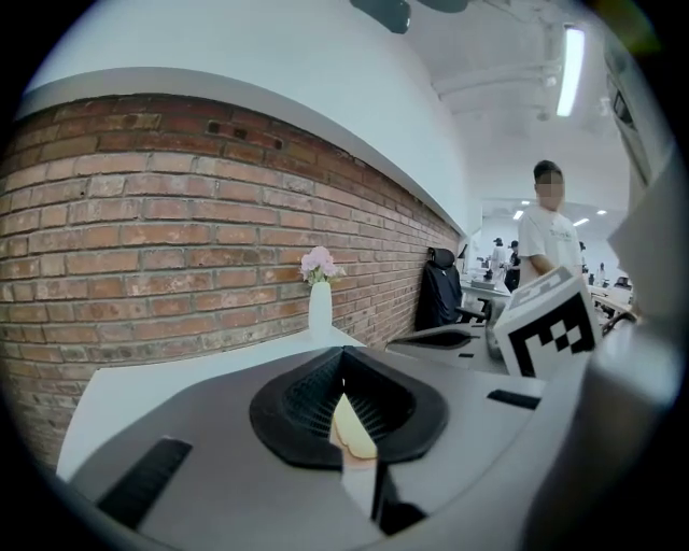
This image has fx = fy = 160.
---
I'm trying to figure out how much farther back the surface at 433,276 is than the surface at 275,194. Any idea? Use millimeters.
753
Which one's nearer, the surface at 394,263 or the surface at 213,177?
surface at 213,177
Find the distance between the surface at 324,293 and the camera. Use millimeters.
477
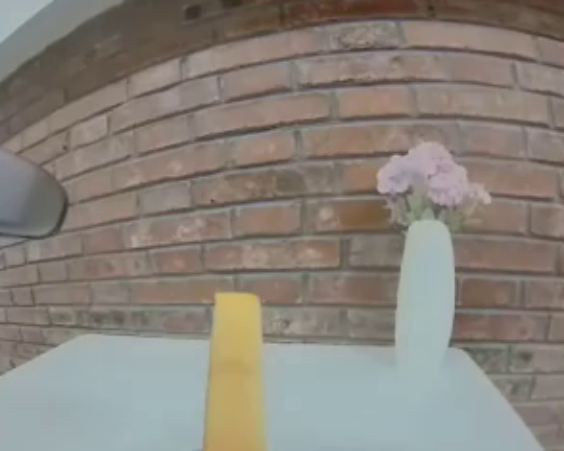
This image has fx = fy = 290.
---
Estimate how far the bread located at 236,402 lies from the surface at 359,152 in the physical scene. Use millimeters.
421
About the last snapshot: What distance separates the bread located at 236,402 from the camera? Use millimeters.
92
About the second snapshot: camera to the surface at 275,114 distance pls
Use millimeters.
474
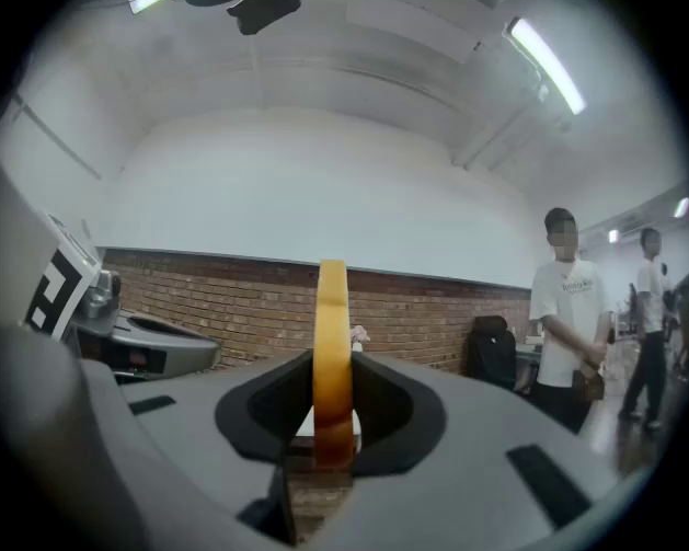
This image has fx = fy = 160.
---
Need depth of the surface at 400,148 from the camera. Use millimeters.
1308
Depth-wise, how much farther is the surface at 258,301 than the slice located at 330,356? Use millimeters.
888
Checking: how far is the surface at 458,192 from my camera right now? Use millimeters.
1343
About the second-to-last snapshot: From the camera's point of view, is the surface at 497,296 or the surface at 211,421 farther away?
surface at 497,296
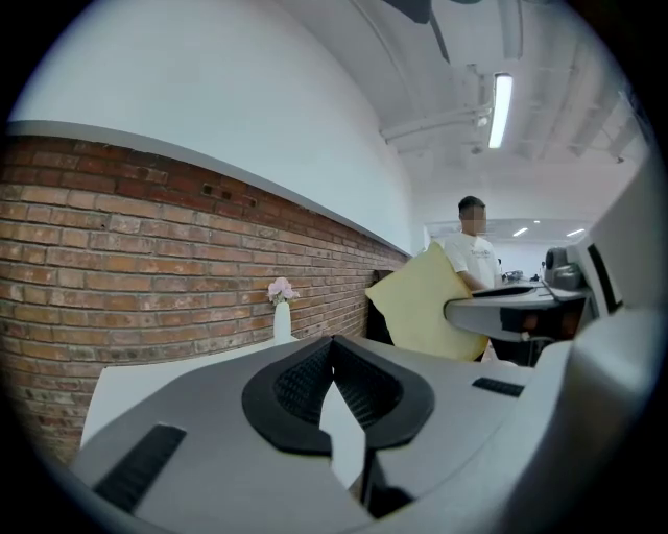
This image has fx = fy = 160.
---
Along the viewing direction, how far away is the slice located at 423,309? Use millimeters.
163
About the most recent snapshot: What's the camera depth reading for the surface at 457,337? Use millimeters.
134
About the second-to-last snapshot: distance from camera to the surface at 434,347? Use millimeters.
1149
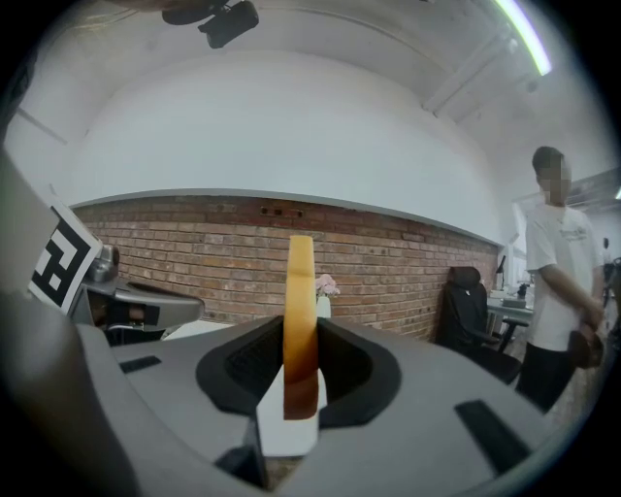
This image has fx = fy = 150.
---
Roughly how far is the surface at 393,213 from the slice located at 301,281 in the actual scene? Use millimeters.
839
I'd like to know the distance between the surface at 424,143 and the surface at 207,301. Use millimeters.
1846
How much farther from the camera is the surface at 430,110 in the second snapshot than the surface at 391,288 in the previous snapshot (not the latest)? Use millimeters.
243
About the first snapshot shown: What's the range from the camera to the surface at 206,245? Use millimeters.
328
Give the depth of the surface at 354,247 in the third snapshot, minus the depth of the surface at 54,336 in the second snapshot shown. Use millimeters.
445
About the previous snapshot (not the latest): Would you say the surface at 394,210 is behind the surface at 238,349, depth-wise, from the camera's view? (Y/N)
Y
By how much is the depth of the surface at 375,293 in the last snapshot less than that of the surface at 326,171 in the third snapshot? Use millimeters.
292
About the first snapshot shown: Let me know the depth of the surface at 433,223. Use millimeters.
1313
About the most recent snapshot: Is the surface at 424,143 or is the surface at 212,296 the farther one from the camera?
surface at 424,143
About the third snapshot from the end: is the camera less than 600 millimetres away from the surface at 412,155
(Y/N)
N
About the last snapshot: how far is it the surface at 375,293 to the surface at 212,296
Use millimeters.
904
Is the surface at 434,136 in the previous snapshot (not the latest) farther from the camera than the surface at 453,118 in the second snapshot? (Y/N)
Y
